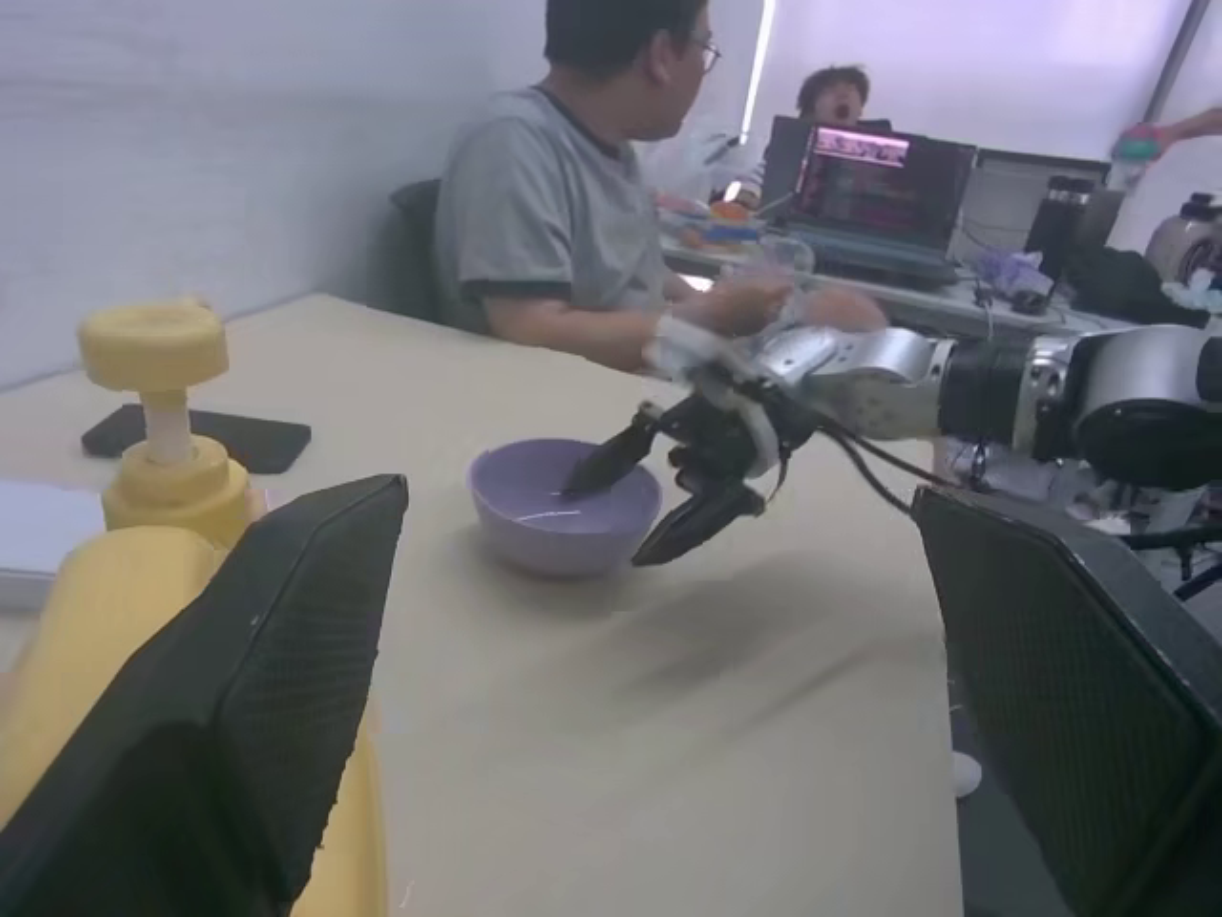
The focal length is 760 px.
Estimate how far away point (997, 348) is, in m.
0.403
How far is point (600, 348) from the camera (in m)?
0.943
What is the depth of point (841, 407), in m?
0.433
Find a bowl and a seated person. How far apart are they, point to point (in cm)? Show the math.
Bowl: at (564, 505), depth ≈ 52.0 cm
Seated person: at (575, 191), depth ≈ 95.6 cm
Difference across the image ≈ 37.4 cm
Depth difference = 95.6 - 52.0 = 43.6 cm
Total distance = sqrt(difference across the image^2 + depth difference^2) = sqrt(37.4^2 + 43.6^2) = 57.4 cm
